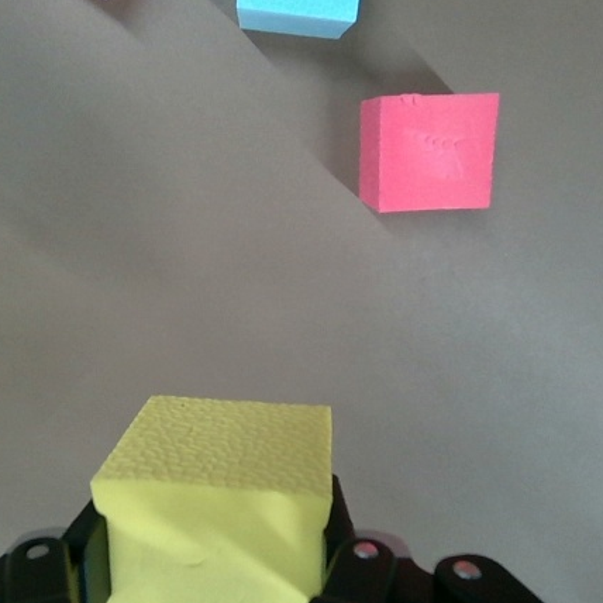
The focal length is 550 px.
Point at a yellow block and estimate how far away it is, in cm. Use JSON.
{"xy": [212, 492], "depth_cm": 12.6}
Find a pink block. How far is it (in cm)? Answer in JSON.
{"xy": [427, 145], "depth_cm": 28.8}
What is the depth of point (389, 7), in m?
0.320
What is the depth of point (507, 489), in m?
0.427
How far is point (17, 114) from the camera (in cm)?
34.2
